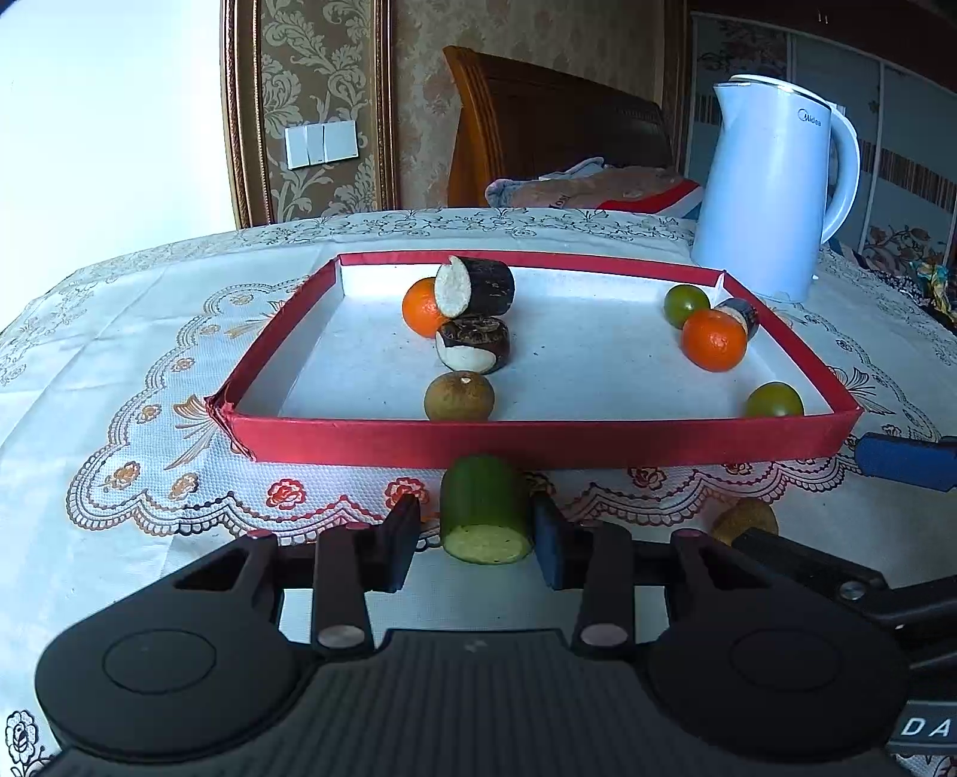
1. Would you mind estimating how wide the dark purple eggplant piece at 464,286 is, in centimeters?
3.1 cm
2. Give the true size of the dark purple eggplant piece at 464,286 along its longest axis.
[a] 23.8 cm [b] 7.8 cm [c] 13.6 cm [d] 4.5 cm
d
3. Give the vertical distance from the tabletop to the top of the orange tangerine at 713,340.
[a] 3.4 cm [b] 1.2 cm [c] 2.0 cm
a
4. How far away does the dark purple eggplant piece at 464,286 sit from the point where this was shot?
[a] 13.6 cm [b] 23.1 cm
b
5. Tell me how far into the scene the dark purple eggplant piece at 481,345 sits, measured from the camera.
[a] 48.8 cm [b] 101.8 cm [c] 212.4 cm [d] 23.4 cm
d
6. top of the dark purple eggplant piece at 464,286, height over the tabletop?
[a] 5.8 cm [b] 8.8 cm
a
